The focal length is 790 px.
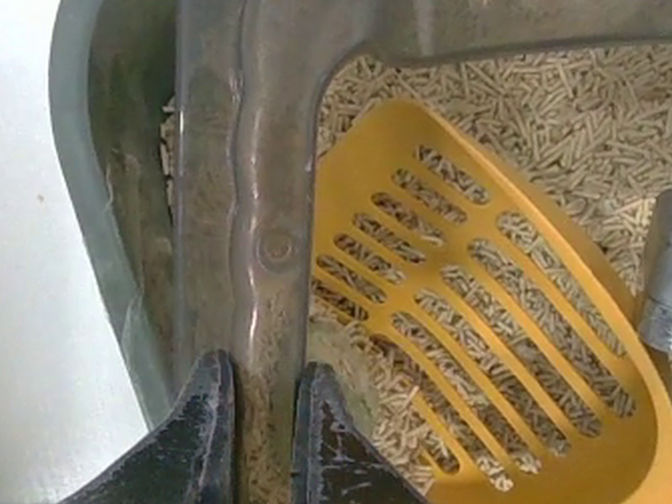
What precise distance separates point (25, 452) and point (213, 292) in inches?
5.61

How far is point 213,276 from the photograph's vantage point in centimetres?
13.5

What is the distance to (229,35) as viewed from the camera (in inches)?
4.99

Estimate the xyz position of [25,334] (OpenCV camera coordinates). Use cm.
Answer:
(-9.6, 2.5, 23.7)

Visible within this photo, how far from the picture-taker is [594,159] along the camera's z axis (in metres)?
0.23

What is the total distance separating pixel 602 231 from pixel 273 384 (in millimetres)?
136

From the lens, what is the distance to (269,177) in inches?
5.09

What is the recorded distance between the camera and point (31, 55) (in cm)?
22.9

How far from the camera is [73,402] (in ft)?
0.79

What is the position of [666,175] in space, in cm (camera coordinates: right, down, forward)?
(9.5, -2.2, 22.9)

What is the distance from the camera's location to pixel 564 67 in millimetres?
224

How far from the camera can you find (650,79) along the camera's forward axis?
8.88 inches

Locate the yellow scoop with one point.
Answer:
(496, 342)

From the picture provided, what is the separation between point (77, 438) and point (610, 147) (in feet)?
0.60
